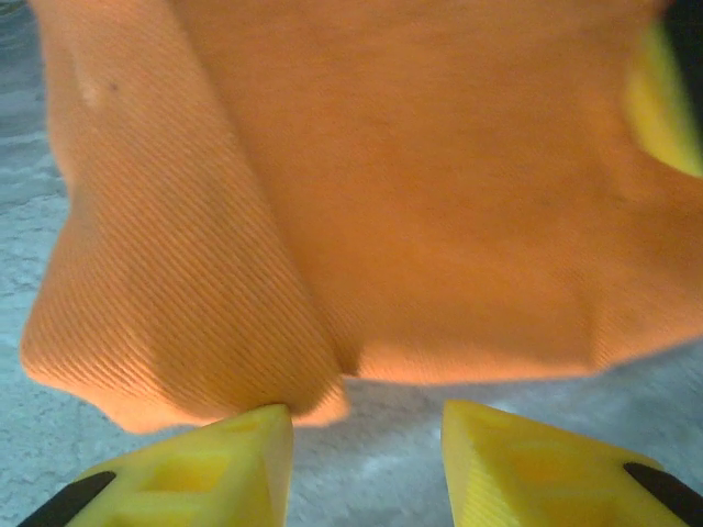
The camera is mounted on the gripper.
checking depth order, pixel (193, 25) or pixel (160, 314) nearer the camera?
pixel (160, 314)
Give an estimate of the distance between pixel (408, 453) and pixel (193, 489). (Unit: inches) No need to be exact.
3 inches
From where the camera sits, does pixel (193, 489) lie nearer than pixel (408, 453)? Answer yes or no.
yes
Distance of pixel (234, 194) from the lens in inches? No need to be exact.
4 inches
